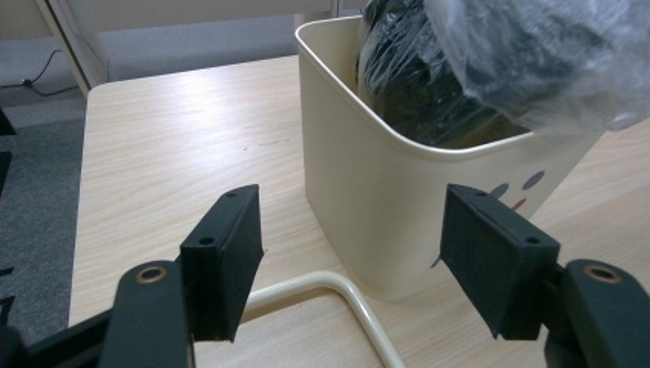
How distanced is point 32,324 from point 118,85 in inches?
29.85

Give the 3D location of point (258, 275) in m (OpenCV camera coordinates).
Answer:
(-0.050, 0.068, 0.250)

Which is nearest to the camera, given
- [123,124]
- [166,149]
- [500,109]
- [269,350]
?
[500,109]

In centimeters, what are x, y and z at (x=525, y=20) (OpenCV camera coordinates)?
(7.9, -6.4, 13.0)

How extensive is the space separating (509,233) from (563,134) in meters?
0.094

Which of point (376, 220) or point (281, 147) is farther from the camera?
point (281, 147)

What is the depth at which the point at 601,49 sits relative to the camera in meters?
0.123

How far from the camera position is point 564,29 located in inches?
4.99

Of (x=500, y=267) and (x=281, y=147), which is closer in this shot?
(x=500, y=267)

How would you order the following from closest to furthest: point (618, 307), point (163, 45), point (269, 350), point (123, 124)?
1. point (618, 307)
2. point (269, 350)
3. point (123, 124)
4. point (163, 45)

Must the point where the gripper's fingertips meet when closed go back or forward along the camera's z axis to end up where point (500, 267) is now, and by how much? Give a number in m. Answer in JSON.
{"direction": "back", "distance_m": 0.039}

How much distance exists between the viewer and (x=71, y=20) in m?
1.265

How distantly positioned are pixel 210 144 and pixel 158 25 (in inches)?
53.60

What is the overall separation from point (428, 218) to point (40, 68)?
2279 millimetres

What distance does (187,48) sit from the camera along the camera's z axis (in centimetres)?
205.2

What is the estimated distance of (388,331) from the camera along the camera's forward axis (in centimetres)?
22.5

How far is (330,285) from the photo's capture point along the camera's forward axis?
23.5 cm

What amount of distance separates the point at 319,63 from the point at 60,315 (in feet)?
3.327

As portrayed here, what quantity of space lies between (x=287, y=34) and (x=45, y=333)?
6.888ft

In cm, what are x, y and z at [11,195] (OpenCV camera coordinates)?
(-104.9, 3.6, 110.7)

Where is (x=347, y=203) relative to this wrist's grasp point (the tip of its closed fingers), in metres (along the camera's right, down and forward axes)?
(0.005, 0.005, 0.103)

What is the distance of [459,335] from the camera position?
0.740 feet

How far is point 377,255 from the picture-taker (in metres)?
0.205

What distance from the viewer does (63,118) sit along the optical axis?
1439mm

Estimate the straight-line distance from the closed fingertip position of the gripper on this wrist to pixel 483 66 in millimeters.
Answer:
76

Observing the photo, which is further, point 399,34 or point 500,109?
point 399,34

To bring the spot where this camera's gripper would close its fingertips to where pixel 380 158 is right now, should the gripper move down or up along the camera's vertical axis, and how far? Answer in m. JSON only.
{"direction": "up", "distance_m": 0.020}
